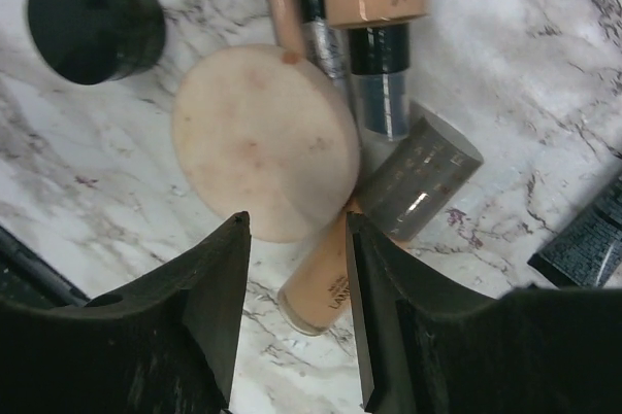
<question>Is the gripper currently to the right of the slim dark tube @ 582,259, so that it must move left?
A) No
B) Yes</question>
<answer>A)</answer>
